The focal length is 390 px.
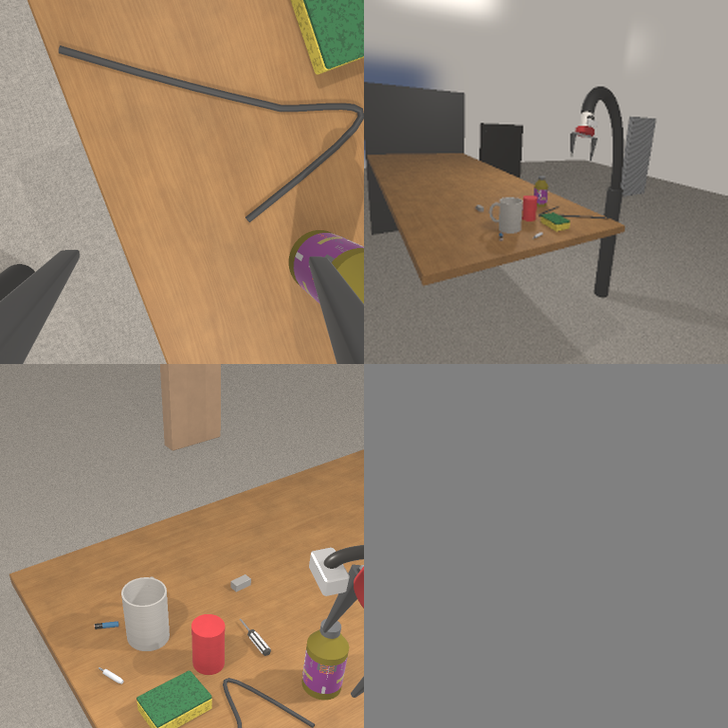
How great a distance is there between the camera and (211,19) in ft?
1.188

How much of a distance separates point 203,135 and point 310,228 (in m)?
0.142

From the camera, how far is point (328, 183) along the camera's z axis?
38.0cm

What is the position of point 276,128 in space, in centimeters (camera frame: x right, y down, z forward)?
(9.2, -5.2, 37.3)

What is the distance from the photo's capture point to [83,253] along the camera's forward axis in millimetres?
1036

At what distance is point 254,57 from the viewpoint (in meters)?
0.367

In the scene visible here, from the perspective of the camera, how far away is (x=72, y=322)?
104.6 centimetres

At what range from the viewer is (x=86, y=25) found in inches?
13.99

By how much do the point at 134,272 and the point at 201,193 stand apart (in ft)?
0.319

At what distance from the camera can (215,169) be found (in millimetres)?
371

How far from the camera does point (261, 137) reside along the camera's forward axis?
0.372 metres

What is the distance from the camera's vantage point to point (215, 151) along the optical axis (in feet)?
1.215

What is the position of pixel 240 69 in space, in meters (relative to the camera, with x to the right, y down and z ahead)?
(0.056, -0.107, 0.367)

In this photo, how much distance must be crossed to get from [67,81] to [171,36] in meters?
0.102

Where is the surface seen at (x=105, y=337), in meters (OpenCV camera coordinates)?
(-0.199, 0.410, 1.055)

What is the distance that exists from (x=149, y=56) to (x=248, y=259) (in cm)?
21.3

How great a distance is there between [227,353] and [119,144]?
0.747ft
